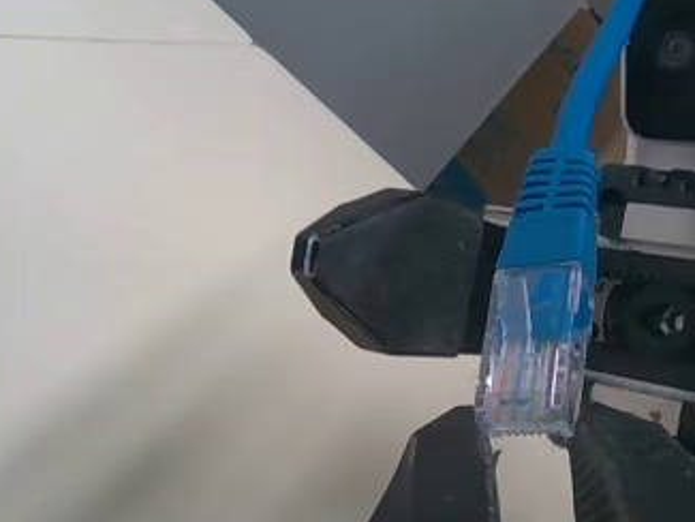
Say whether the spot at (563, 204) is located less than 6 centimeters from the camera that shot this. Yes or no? No
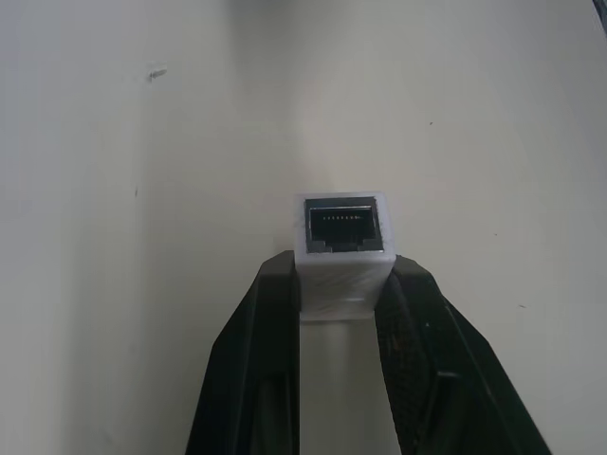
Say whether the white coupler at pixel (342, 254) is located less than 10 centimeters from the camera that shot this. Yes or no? Yes
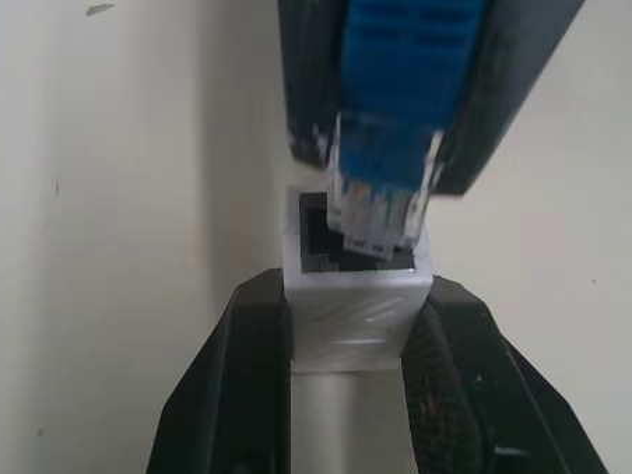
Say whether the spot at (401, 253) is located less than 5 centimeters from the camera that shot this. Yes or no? No
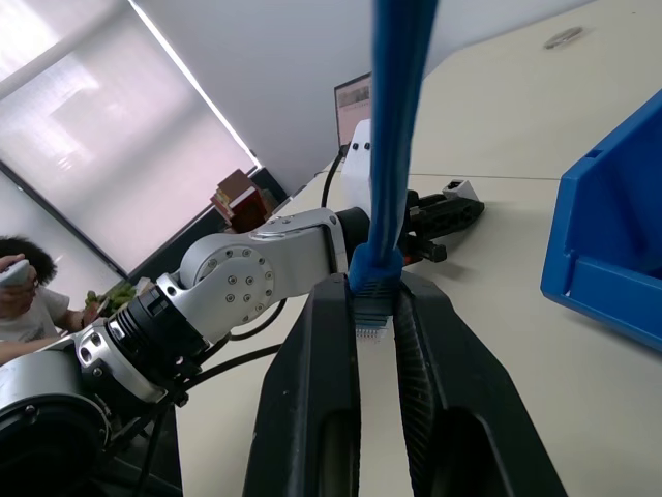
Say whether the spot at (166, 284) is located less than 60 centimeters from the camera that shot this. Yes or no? Yes
